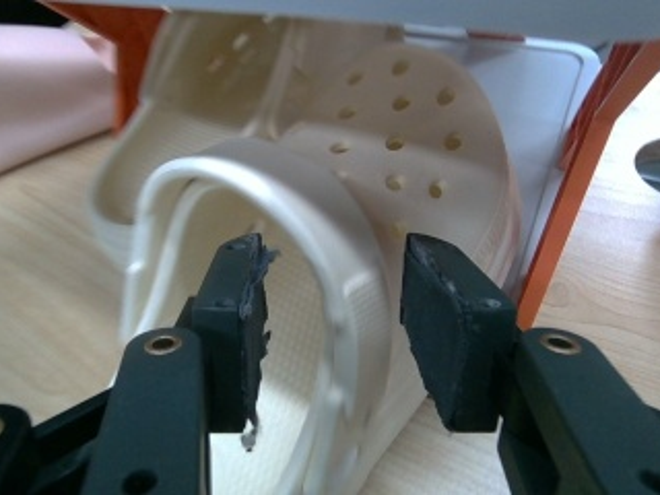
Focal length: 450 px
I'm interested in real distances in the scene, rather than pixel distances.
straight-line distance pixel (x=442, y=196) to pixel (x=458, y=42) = 21.4 cm
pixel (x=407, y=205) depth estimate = 17.1 cm
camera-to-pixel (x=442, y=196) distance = 17.0 cm
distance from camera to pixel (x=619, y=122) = 27.9 cm
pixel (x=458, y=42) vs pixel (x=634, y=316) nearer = pixel (x=634, y=316)
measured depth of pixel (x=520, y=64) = 30.8 cm
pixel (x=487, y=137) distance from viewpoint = 17.4 cm
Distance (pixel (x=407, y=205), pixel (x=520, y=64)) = 20.0 cm
